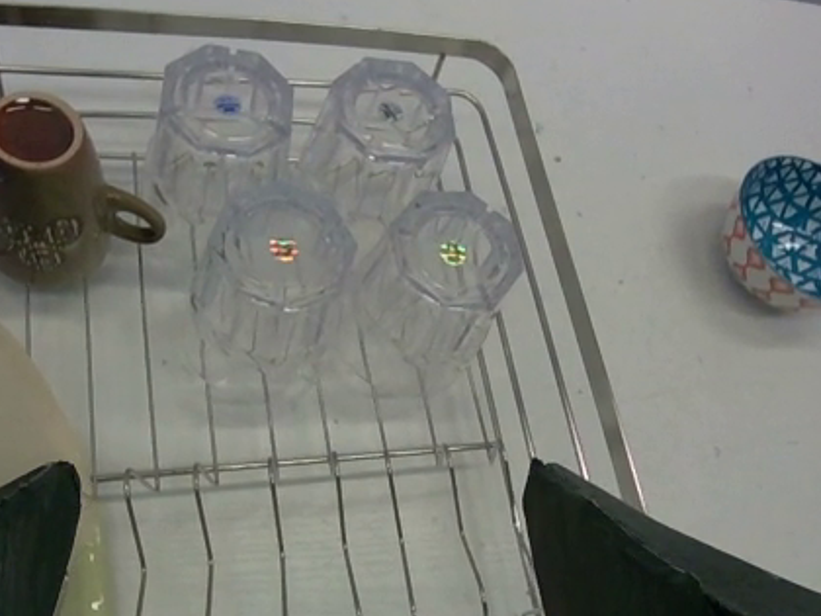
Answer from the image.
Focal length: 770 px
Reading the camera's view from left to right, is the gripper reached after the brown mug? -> yes
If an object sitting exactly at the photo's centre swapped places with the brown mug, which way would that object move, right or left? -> left
